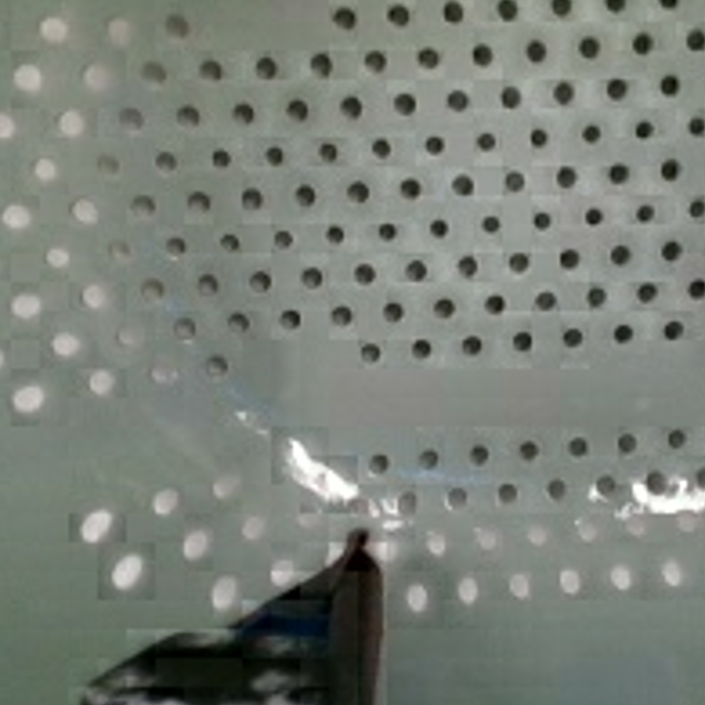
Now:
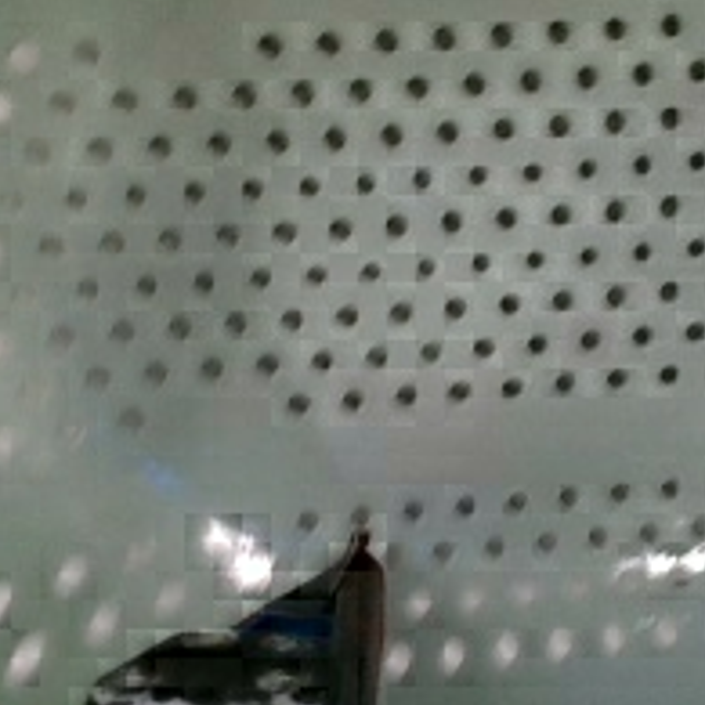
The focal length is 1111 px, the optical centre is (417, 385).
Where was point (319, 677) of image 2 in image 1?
on the gripper
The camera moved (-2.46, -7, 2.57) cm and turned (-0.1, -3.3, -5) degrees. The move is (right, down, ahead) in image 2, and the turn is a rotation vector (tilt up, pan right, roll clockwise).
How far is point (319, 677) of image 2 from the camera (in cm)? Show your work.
Same point in image 1: it moves with the camera, so can't triangulate
Depth ~ 11.6 cm
